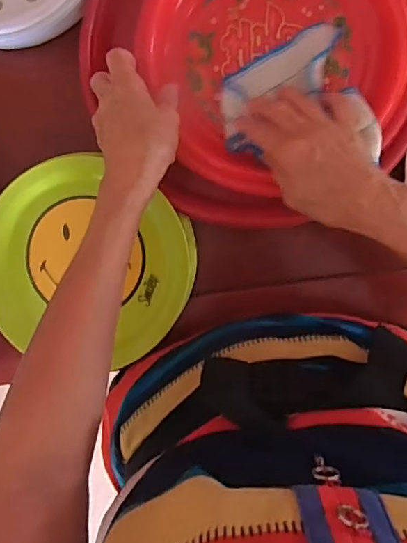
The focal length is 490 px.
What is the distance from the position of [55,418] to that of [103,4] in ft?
1.20

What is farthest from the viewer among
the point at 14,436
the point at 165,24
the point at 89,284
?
the point at 165,24

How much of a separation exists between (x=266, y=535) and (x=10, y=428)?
0.537 ft

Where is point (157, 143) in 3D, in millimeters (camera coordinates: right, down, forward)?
(-36, -101, 376)

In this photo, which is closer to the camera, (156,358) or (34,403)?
(34,403)

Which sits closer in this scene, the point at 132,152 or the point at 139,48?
the point at 132,152

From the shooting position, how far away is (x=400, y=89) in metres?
0.43

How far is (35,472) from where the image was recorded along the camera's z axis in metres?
0.30

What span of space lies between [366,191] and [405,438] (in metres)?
0.16

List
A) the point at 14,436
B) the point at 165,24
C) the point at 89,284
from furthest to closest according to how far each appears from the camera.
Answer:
1. the point at 165,24
2. the point at 89,284
3. the point at 14,436

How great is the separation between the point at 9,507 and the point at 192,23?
40.8cm

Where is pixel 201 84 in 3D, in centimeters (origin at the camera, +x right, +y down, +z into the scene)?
(-0.2, -17.9, 45.0)

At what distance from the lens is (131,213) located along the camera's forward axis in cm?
36.1

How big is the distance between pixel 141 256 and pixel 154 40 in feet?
0.66

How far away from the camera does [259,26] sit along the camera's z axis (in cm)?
44.2

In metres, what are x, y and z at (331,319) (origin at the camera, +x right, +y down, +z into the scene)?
(0.102, 0.036, 0.405)

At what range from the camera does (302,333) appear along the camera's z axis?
0.40 meters

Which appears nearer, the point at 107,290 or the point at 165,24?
the point at 107,290

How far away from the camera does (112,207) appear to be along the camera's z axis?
367 millimetres

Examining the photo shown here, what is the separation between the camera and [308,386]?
0.34 m

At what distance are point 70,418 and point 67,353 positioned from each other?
0.128ft

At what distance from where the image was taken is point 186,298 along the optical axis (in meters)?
0.47

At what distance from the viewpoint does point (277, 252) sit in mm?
993
